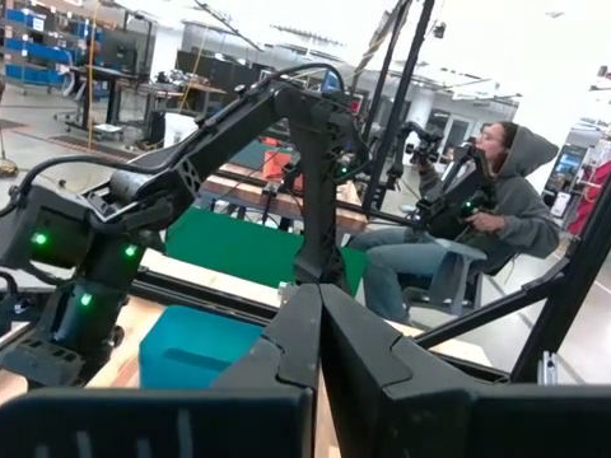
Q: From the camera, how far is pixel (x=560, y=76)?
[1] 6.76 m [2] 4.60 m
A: 2
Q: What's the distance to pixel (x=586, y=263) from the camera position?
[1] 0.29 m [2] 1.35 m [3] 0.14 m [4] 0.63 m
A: 4
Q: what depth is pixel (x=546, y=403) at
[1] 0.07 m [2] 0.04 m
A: 2
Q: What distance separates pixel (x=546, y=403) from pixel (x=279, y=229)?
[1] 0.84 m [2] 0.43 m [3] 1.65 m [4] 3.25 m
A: 3
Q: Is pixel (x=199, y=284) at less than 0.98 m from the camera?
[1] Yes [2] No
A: 1
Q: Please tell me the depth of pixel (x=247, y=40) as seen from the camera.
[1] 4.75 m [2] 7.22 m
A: 1
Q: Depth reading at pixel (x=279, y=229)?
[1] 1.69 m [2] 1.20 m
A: 1
